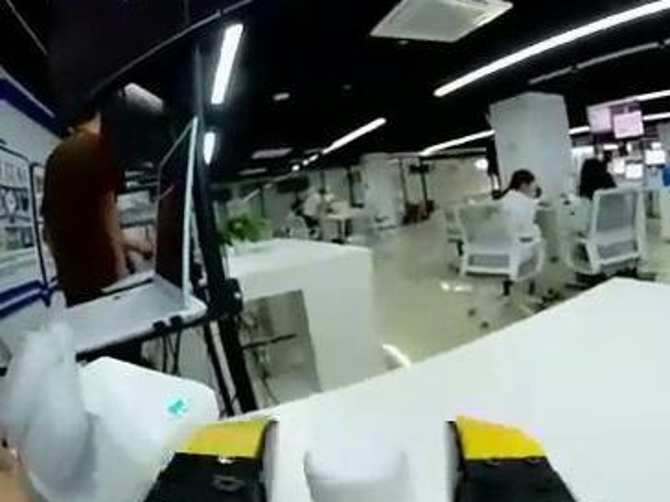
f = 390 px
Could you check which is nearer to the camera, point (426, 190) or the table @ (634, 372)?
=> The table @ (634, 372) is in front.
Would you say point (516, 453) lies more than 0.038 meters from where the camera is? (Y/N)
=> Y
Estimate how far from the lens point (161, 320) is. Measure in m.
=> Depth: 0.446 meters.
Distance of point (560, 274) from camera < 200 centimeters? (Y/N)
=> N
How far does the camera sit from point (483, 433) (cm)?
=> Maybe 9.3 centimeters.
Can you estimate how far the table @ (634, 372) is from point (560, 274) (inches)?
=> Roughly 119.9 inches in a straight line.
